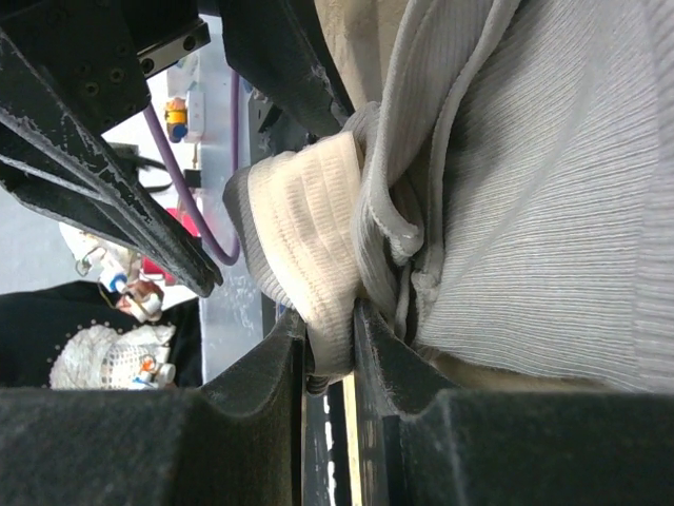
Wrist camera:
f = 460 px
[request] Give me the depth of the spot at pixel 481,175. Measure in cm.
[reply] 11.3 cm
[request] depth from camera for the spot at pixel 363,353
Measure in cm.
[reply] 10.0 cm
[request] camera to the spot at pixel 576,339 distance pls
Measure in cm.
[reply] 8.9 cm
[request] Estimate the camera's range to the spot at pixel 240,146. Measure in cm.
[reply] 41.2 cm
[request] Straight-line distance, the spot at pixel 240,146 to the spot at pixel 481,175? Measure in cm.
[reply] 33.2 cm
